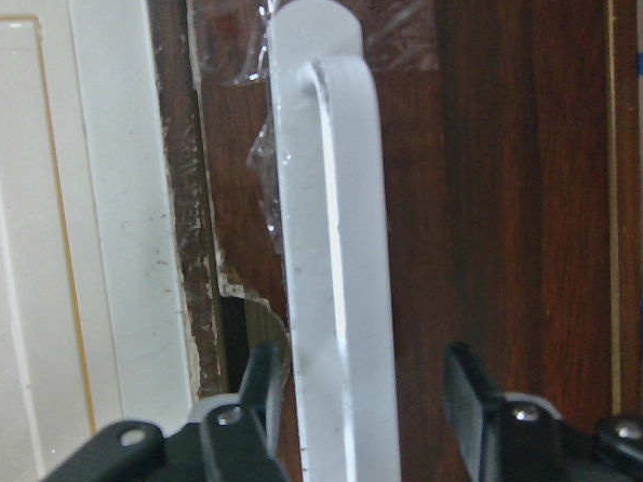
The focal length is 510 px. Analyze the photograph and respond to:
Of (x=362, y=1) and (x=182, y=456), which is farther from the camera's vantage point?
(x=362, y=1)

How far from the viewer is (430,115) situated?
20.9 centimetres

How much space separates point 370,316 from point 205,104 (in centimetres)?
10.5

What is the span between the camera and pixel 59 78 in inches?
7.47

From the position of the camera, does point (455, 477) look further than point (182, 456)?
Yes

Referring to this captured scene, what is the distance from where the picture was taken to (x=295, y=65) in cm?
17.9

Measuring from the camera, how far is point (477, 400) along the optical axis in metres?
0.115

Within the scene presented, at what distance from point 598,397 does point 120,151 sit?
0.785 ft

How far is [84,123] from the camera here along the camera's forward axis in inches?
7.60

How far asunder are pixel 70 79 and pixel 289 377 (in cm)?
14.3

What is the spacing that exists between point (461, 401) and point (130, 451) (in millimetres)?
78

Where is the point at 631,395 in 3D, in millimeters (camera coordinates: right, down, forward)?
(149, 74, 242)

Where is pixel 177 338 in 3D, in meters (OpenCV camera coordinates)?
(-0.059, 0.040, 0.208)

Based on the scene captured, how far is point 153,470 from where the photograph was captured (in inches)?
3.88

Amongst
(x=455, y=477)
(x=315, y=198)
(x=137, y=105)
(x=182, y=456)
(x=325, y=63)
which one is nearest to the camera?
(x=182, y=456)

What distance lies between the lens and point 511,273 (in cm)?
22.4

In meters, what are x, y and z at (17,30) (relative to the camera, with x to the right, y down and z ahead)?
(-0.112, -0.078, 0.185)

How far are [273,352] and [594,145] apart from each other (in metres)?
0.175

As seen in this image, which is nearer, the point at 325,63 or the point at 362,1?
the point at 325,63

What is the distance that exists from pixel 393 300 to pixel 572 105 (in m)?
0.116

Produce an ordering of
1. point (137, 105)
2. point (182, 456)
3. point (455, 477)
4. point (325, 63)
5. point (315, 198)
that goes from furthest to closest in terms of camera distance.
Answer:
1. point (455, 477)
2. point (137, 105)
3. point (315, 198)
4. point (325, 63)
5. point (182, 456)

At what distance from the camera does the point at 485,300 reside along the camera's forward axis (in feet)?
0.731

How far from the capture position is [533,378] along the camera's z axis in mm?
231
